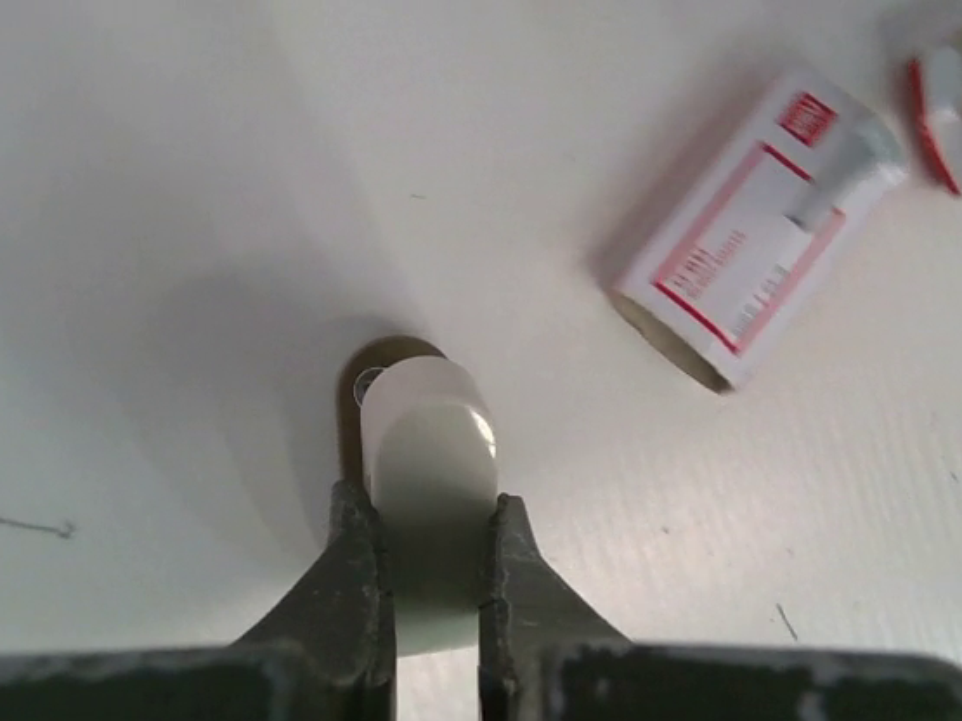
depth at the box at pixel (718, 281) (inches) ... 6.6
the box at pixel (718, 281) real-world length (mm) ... 70
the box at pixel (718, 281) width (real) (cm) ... 3.6
